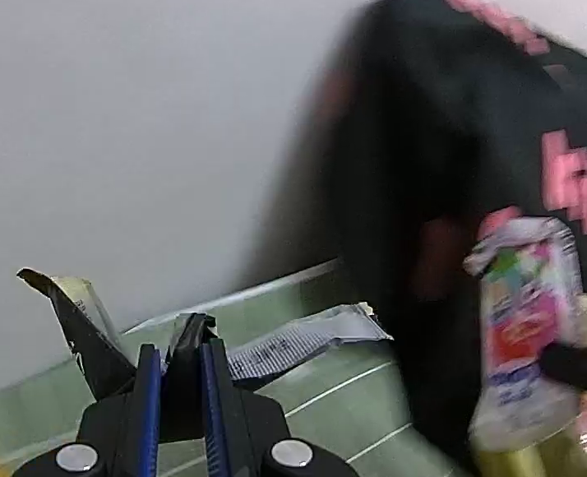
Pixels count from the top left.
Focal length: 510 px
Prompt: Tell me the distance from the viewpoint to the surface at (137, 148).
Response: 0.258 metres

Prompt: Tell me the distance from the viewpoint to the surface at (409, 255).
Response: 0.364 metres

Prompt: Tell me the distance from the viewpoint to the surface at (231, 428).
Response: 0.084 metres

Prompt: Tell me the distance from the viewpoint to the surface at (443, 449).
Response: 0.340 metres

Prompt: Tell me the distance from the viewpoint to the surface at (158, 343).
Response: 0.314 metres

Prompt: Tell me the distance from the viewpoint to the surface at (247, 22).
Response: 0.262 metres

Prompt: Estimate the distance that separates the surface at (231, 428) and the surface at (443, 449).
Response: 0.310 metres

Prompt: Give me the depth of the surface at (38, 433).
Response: 0.272 metres

